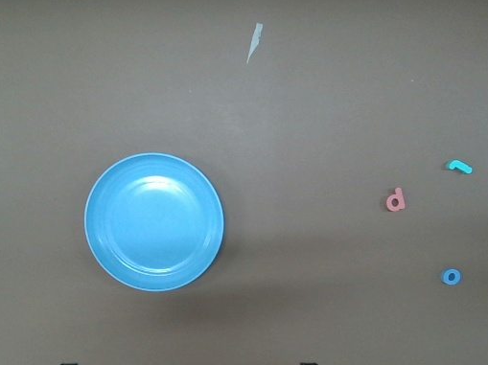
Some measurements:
[request] Can I get the width of the blue plate located at (154, 222)?
[reply] 19.9 centimetres
[request] camera to the blue plate located at (154, 222) distance pls
[reply] 54.4 centimetres
